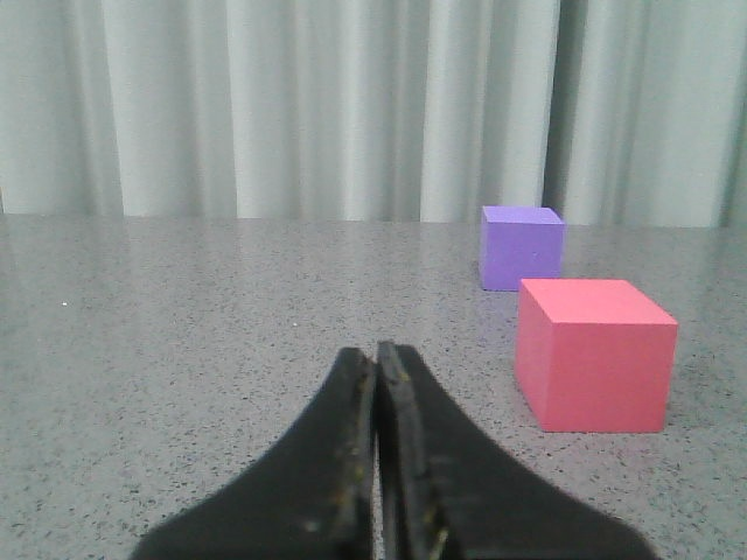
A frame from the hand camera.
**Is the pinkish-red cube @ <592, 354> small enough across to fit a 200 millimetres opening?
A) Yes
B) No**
A

